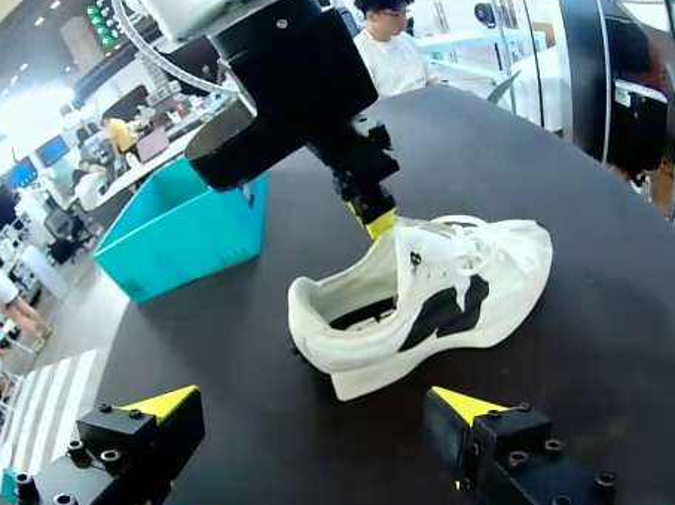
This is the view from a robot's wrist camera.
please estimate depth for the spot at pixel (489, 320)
26.1cm
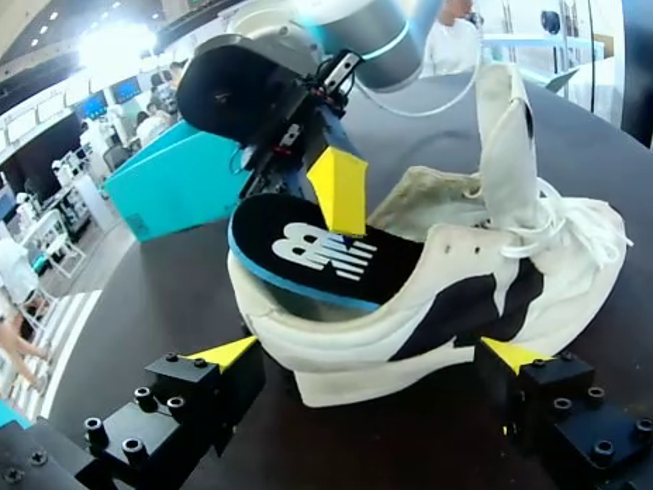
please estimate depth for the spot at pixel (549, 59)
247.3cm
